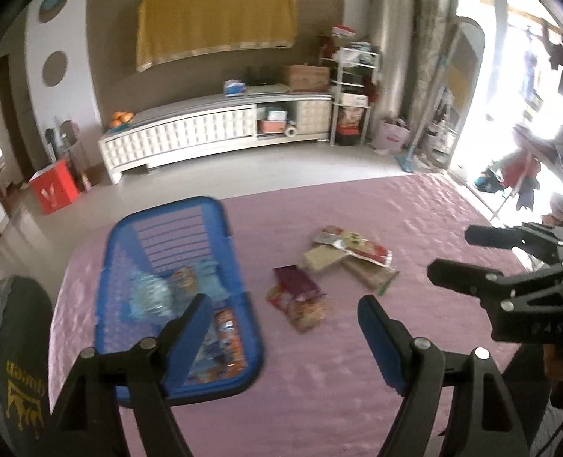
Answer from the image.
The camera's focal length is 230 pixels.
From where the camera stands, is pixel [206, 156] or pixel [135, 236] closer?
Pixel [135, 236]

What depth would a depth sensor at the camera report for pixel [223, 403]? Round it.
Approximately 0.2 m

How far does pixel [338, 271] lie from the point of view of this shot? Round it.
Approximately 0.4 m

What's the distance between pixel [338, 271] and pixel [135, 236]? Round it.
Approximately 0.3 m

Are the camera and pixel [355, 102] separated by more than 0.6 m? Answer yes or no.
Yes

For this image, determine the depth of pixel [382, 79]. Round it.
Approximately 1.4 m

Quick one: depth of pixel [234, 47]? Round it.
Approximately 1.2 m

